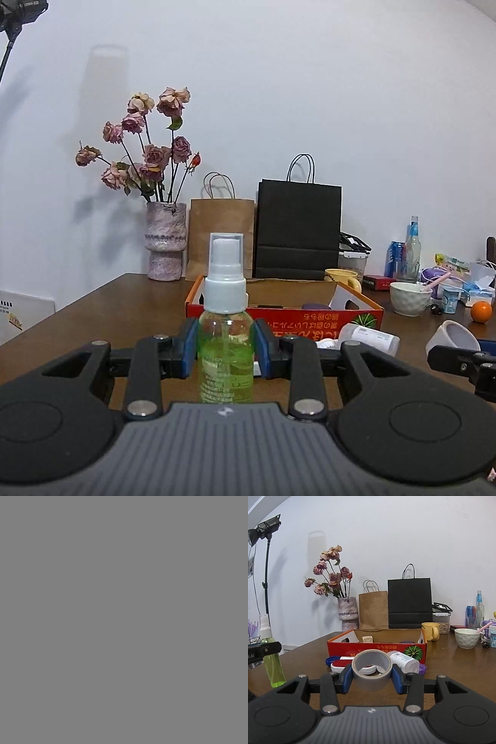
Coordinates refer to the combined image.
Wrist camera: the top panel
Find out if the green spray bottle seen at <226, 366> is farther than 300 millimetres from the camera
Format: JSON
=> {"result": false}
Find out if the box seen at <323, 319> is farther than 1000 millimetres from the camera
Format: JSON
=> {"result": false}
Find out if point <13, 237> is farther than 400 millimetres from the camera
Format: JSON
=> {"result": true}
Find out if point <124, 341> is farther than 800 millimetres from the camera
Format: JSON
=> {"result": false}
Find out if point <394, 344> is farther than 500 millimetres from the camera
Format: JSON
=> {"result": false}
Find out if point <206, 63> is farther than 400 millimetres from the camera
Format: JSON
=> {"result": true}
